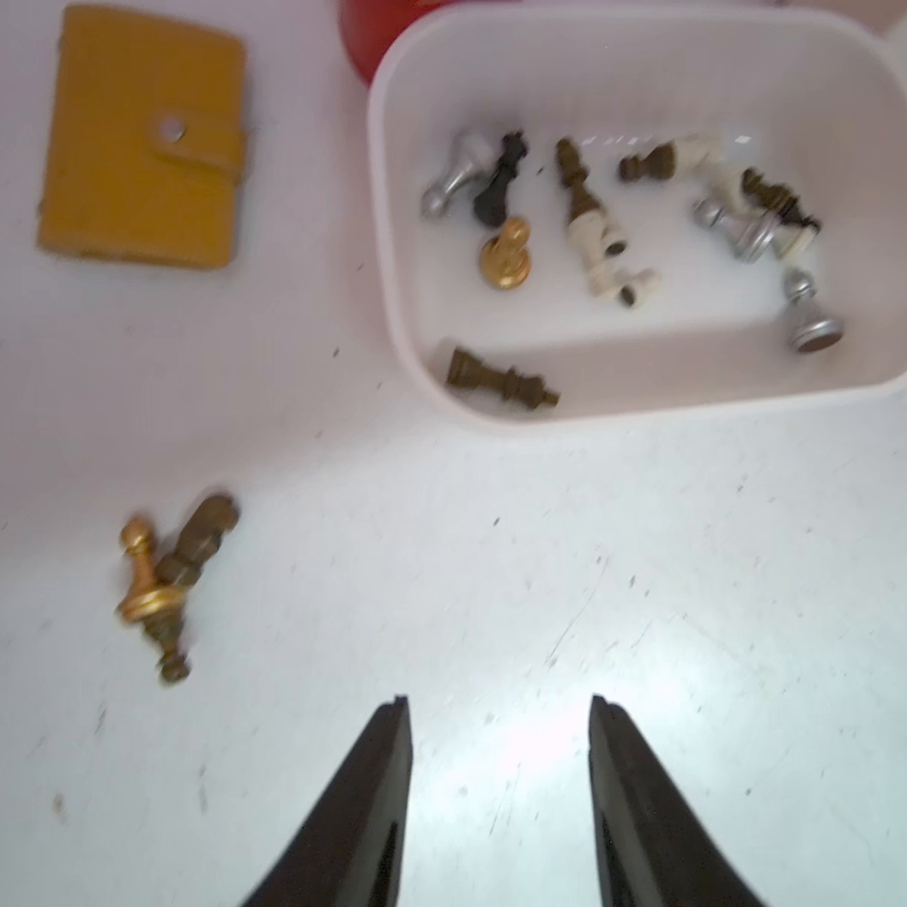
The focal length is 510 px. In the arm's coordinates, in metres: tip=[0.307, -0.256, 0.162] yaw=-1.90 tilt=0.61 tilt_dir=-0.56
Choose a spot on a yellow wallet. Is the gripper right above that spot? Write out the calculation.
Yellow wallet: at (147, 140)
Where the gripper would land: (446, 600)
Offset right in the image ~ -0.135 m
Offset up in the image ~ 0.194 m
Image right, in the arm's axes = (cos(yaw), sin(yaw)) = (cos(-1.90), sin(-1.90)) = (-0.323, -0.946)
Image up, in the arm's axes = (-sin(yaw), cos(yaw)) = (0.946, -0.323)
Move = offset right * image right + offset up * image up = -0.135 * (-0.323, -0.946) + 0.194 * (0.946, -0.323) = (0.227, 0.065) m
Goal = tip + move = (0.307, -0.256) + (0.227, 0.065) = (0.534, -0.191) m
Distance to move = sqrt(0.227**2 + 0.065**2) = 0.236 m
Lined up (within 0.02 m)? 0.236 >= 0.02, so no
